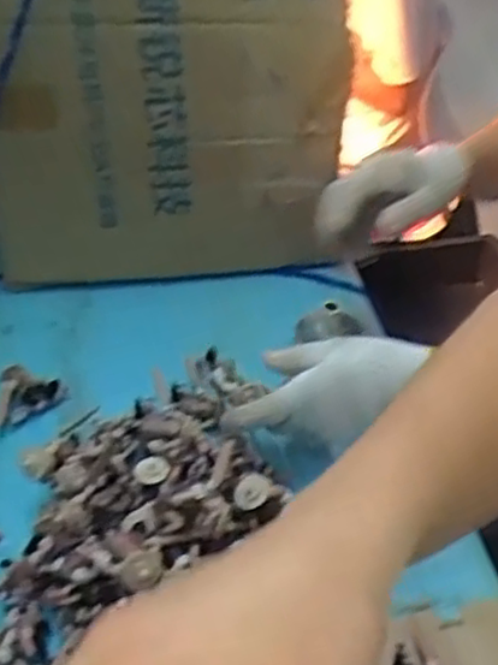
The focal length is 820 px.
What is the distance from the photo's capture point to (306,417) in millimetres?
707

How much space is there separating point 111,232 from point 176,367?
173mm

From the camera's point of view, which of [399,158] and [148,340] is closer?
[399,158]

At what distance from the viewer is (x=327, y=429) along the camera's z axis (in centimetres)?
71.5

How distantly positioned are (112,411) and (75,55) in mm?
359

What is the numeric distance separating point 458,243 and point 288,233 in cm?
62.8

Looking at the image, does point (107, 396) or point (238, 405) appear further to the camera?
point (107, 396)

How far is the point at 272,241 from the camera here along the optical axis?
3.200 ft

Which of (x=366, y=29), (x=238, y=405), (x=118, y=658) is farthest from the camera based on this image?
(x=366, y=29)

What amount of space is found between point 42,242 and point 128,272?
0.314ft

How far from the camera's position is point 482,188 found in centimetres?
91.4

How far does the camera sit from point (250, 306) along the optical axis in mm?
1007

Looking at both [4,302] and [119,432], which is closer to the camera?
[119,432]

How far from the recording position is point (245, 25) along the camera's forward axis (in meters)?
0.846

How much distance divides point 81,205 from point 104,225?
0.100ft

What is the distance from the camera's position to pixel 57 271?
3.114 ft

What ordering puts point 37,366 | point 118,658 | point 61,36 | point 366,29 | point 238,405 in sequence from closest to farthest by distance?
point 118,658, point 238,405, point 61,36, point 37,366, point 366,29

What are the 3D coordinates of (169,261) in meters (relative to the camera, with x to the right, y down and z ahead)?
(-0.088, -0.074, 0.971)

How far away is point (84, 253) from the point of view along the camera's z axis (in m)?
0.937

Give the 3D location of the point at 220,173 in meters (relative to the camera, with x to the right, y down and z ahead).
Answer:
(-0.027, -0.162, 0.922)

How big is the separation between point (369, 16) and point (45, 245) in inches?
28.34

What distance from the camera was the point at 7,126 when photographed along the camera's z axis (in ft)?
2.799

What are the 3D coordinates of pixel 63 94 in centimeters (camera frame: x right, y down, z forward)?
(-17.1, -21.6, 84.8)
